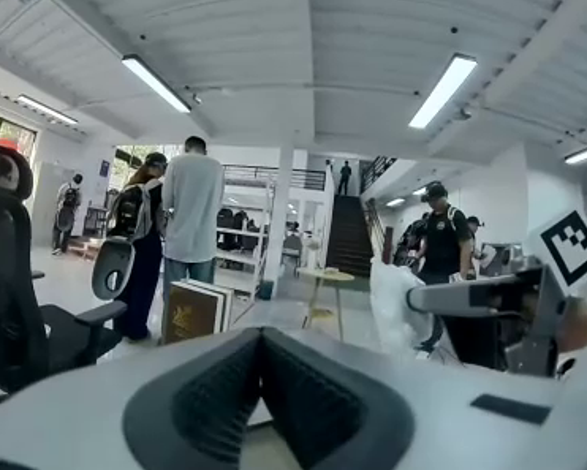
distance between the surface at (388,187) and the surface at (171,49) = 4.37 metres.
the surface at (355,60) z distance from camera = 2.08 metres.
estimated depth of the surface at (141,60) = 1.66 metres.
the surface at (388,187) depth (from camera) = 4.69 metres.
